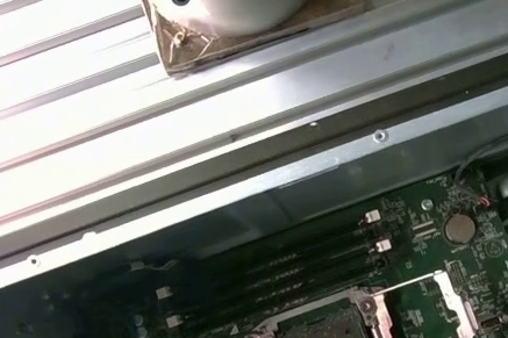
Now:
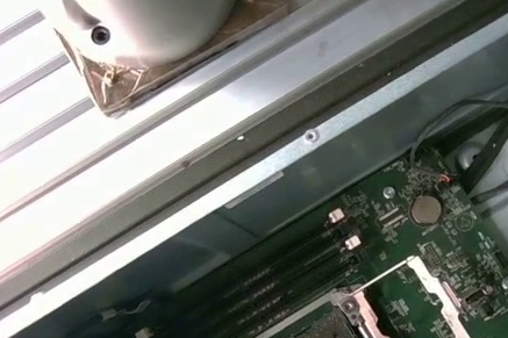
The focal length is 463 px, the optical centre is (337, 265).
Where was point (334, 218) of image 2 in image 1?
[370, 219]
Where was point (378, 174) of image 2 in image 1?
[420, 185]
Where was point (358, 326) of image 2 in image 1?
[371, 328]
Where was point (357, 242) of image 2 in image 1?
[388, 246]
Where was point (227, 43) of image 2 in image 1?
[299, 28]
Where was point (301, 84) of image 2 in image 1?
[362, 82]
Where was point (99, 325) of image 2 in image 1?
[125, 275]
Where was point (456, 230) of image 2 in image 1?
[484, 254]
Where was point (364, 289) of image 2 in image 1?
[384, 293]
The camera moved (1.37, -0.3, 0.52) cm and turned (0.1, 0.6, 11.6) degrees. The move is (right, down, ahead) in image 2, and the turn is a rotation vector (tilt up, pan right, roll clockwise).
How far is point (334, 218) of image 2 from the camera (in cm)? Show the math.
Match in image 1: (370, 219)
Lens distortion: small
Without the rotation = (370, 219) rotated by (-0.1, -0.6, -11.6) degrees = (355, 215)
Shift in x = 355 - 334 = 21 px
Pixels from centre = 355 - 337 = 18 px
Depth = (focal length * move right - pixels from centre * move ahead) / shift = (463 * 1.37 - 18 * 0.52) / 21 = (634.31 - 9.36) / 21 = 624.95 / 21 = 29.8 cm
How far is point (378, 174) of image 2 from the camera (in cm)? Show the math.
Match in image 1: (420, 185)
Lens distortion: small
Without the rotation = (420, 185) rotated by (-0.1, -0.6, -11.6) degrees = (397, 171)
Shift in x = 397 - 378 = 19 px
Pixels from centre = 397 - 337 = 60 px
Depth = (focal length * move right - pixels from centre * move ahead) / shift = (463 * 1.37 - 60 * 0.52) / 19 = (634.31 - 31.2) / 19 = 603.11 / 19 = 31.7 cm
